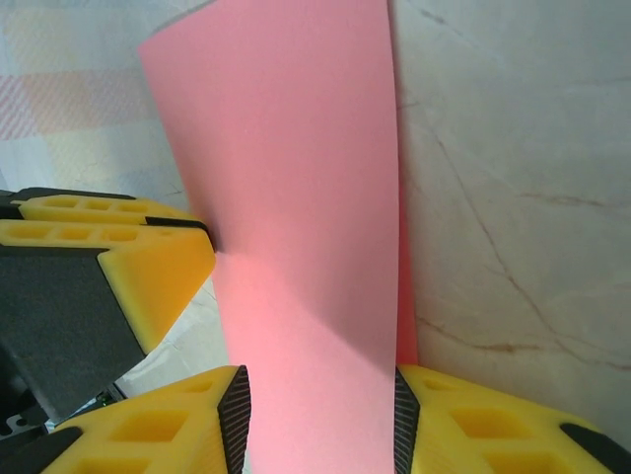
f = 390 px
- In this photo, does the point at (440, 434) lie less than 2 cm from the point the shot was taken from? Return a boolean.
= false
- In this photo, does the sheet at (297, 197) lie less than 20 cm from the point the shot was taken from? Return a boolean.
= true
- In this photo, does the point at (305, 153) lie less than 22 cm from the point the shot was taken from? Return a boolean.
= true
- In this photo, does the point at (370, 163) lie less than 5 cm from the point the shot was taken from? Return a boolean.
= false
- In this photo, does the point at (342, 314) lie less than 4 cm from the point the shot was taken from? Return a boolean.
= false
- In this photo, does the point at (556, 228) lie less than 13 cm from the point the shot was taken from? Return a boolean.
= true
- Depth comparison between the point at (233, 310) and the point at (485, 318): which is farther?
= point at (233, 310)
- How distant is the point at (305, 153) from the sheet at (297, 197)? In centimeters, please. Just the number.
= 1.3
